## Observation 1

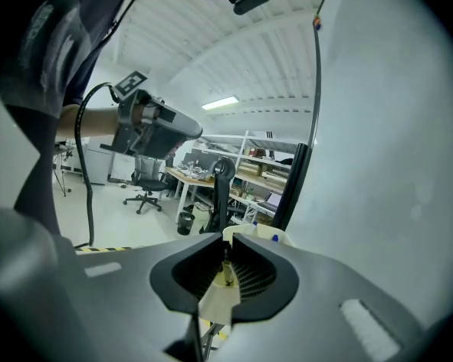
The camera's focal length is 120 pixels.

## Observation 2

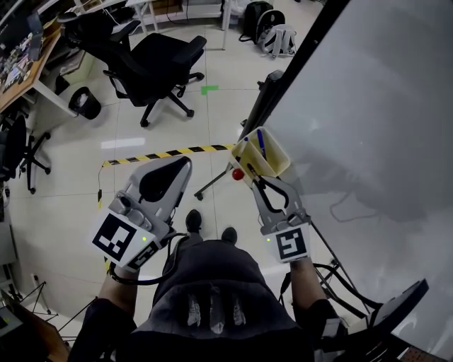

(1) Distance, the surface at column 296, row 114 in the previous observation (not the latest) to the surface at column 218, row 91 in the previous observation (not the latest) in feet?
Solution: Around 6.8 feet.
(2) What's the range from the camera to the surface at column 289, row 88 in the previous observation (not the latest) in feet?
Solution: Its depth is about 5.4 feet.
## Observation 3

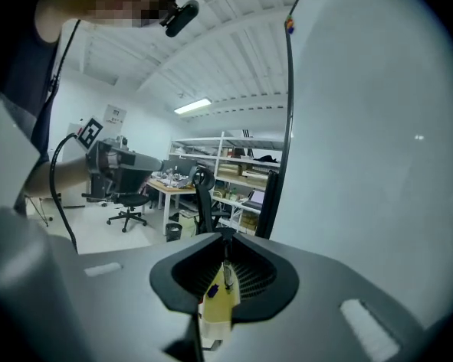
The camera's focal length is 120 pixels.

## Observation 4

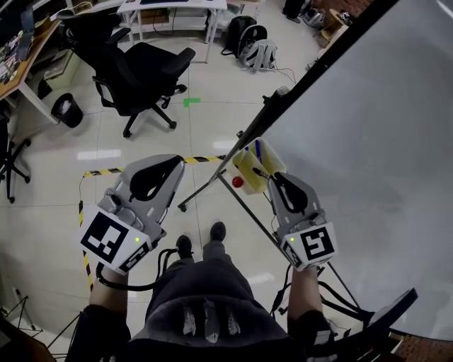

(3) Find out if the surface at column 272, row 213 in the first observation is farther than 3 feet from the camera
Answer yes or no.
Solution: Yes.
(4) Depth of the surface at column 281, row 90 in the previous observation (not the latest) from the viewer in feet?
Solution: About 5.5 feet.
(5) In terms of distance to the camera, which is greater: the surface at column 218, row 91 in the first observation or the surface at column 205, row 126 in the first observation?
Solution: The surface at column 205, row 126 in the first observation, I'd say.
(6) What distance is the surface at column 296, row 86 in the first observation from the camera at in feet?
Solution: About 5.0 feet.
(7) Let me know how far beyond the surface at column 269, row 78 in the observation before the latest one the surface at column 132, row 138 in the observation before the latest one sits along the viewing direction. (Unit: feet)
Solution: It's 2.3 feet deeper.
